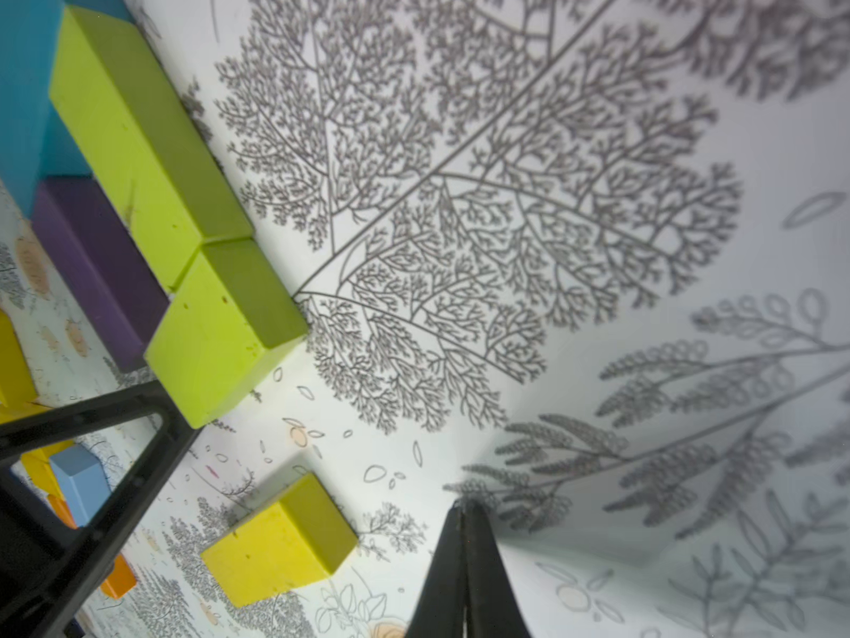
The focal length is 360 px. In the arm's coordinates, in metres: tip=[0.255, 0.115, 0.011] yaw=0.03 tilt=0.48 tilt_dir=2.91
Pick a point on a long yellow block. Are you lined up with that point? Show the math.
Long yellow block: pixel (275, 545)
Where the gripper would land: (467, 516)
Offset right in the image ~ -0.066 m
Offset up in the image ~ -0.030 m
Image right, in the arm's axes = (cos(yaw), sin(yaw)) = (cos(0.03), sin(0.03)) = (1.000, 0.030)
Image up, in the arm's axes = (-sin(yaw), cos(yaw)) = (-0.030, 1.000)
Move = offset right * image right + offset up * image up = -0.066 * (1.000, 0.030) + (-0.030) * (-0.030, 1.000) = (-0.065, -0.032) m
New position = tip + move = (0.255, 0.115) + (-0.065, -0.032) = (0.190, 0.083) m
Length of the move = sqrt((-0.065)**2 + (-0.032)**2) = 0.072 m
Lined up (within 0.02 m)? 0.072 >= 0.02, so no
